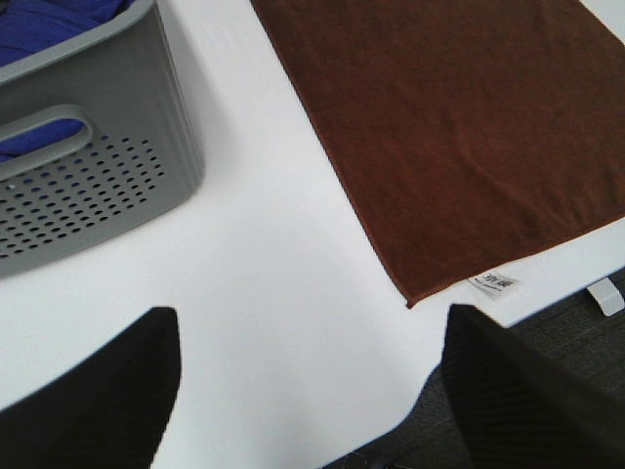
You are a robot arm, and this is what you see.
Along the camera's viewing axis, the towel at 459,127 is 454 millimetres out.
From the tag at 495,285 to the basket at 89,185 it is 304 millimetres.
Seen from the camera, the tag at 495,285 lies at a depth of 376 millimetres.
